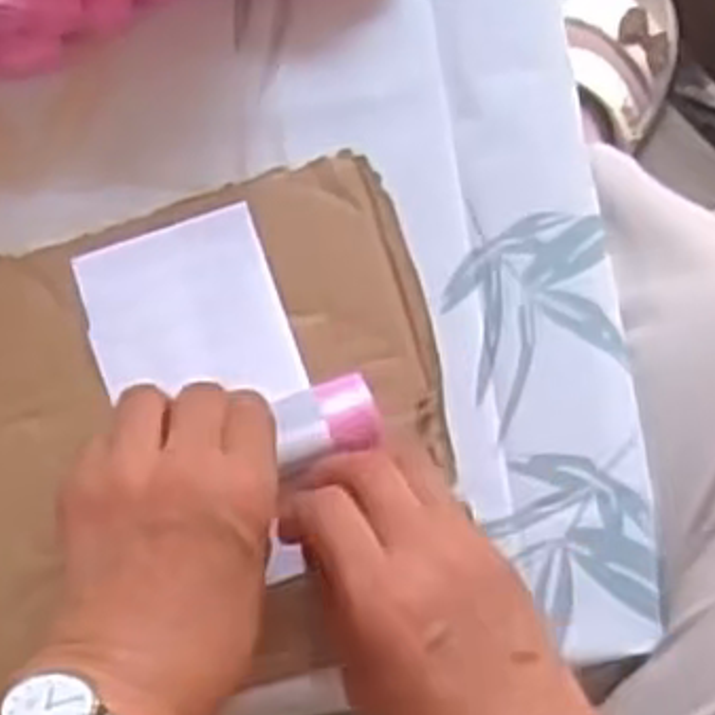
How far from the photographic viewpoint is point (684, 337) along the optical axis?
618 mm

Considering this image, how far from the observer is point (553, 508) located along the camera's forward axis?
597 millimetres

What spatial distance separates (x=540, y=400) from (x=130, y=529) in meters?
0.199

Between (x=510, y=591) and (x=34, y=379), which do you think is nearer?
(x=510, y=591)

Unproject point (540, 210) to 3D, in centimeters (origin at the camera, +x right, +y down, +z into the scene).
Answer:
(7.7, -6.3, 60.9)

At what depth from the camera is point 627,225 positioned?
0.778 meters

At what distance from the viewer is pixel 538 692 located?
0.502 metres

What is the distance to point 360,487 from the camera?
524mm

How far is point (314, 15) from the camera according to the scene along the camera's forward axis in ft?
2.040

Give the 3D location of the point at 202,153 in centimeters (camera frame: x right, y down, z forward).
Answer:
(-6.8, -8.9, 61.4)

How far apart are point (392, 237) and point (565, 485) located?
0.126 m

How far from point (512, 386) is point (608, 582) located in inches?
3.48

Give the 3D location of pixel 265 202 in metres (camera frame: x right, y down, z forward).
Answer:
(-0.039, -0.066, 0.604)

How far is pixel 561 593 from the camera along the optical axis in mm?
592

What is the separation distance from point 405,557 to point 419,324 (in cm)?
13.0

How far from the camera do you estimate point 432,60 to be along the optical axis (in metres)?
0.620

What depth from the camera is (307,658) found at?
574 millimetres

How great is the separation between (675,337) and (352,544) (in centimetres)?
19.4

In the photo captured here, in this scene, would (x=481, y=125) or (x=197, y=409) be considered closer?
(x=197, y=409)

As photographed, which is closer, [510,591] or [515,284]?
[510,591]

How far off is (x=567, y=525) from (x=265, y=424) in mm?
142
